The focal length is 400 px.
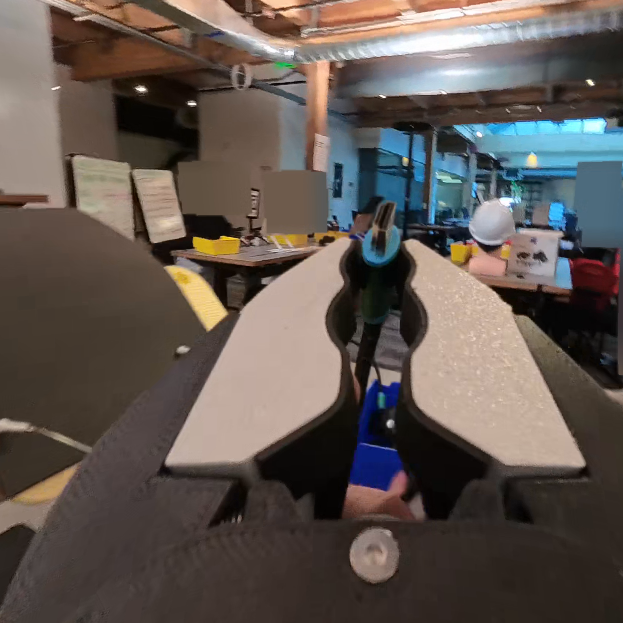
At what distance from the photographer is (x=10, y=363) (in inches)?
18.90

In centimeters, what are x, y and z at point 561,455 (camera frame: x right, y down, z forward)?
(4.0, 2.2, 6.0)

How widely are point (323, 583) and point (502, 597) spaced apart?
20mm

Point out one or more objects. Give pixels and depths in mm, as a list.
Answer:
- blue bin [374,465]: 581 mm

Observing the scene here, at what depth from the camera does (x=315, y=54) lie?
4193 millimetres

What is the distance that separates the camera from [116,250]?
675 millimetres

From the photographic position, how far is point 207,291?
0.705m

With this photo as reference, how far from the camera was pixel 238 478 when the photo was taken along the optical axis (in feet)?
0.220

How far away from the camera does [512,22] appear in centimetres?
307.4

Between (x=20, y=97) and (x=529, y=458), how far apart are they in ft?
17.510

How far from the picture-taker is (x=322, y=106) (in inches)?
185.17

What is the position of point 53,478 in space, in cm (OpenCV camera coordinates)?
(-23.2, 15.1, 44.5)

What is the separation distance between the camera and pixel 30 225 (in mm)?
652
